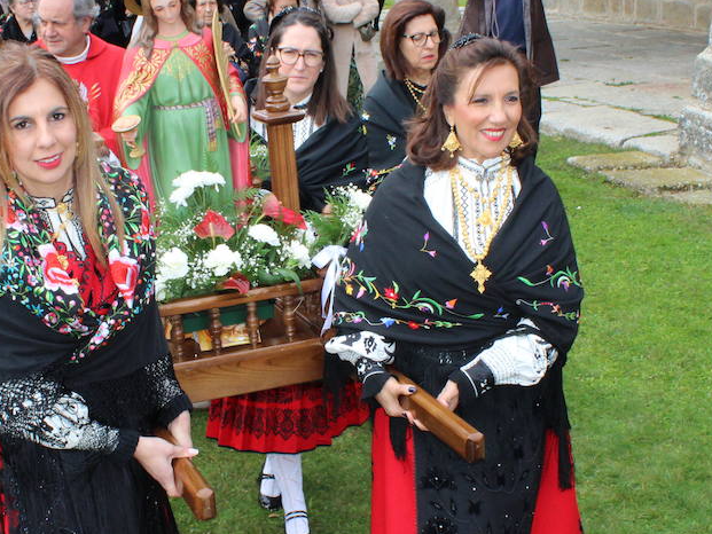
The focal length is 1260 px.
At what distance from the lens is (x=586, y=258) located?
7.82 metres

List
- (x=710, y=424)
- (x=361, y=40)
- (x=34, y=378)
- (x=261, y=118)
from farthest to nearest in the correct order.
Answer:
(x=361, y=40), (x=710, y=424), (x=261, y=118), (x=34, y=378)

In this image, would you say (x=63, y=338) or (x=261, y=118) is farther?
(x=261, y=118)

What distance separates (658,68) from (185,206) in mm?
10622

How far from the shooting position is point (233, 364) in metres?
3.93

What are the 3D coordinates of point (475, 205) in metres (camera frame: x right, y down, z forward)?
(0.32, -0.16, 3.40)

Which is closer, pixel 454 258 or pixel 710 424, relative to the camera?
pixel 454 258

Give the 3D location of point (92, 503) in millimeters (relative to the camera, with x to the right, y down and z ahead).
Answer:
(-604, 542, 2855)

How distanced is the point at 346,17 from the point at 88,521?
8814 millimetres

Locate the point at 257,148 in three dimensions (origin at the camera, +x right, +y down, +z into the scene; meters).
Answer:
(-0.48, -0.57, 6.11)

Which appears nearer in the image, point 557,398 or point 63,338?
point 63,338

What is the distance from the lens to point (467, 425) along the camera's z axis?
303cm

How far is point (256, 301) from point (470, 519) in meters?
1.04

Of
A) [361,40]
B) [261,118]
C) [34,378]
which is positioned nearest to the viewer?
[34,378]

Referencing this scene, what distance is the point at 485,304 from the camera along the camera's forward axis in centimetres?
335

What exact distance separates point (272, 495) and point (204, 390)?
4.38 ft

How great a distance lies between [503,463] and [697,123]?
263 inches

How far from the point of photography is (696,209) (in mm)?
8707

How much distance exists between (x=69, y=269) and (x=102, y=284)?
0.33ft

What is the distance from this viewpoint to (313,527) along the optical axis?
495 cm

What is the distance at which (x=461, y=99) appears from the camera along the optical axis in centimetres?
335

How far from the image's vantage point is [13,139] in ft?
8.98

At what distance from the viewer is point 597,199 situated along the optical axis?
29.9 ft
